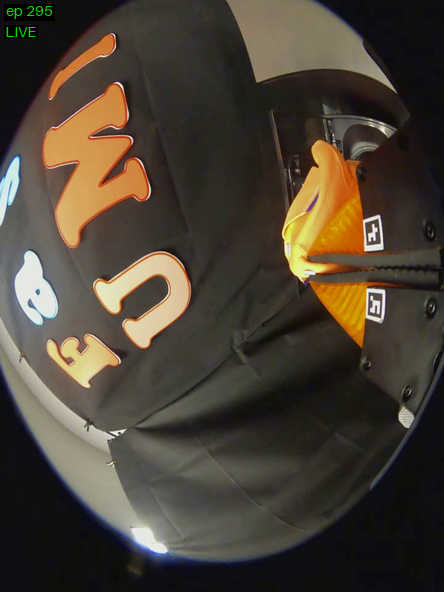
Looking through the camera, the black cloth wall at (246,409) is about 697 millimeters away.
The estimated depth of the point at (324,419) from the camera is 554 millimeters.
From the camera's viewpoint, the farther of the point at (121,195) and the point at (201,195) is the point at (201,195).
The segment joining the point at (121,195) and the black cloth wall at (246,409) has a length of 881 millimeters.
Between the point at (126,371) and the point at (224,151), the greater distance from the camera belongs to the point at (126,371).
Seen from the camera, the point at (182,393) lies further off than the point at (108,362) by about 206 millimeters.
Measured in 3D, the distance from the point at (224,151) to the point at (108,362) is 893 millimeters.
